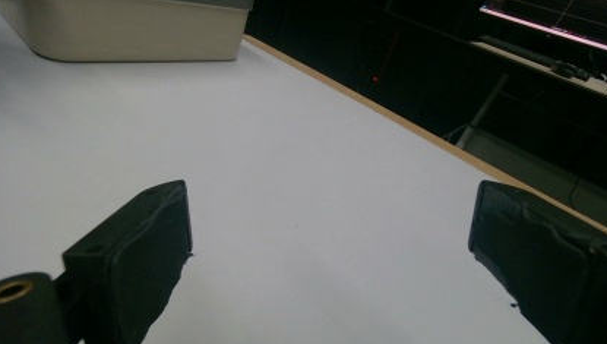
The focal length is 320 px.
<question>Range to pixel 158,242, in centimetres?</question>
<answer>7.4</answer>
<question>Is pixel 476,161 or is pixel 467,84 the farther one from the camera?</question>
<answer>pixel 467,84</answer>
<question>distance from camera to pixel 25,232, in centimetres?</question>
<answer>16.3</answer>
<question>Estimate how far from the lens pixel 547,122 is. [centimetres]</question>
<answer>140.7</answer>
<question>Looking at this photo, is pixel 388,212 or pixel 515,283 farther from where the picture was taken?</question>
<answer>pixel 388,212</answer>
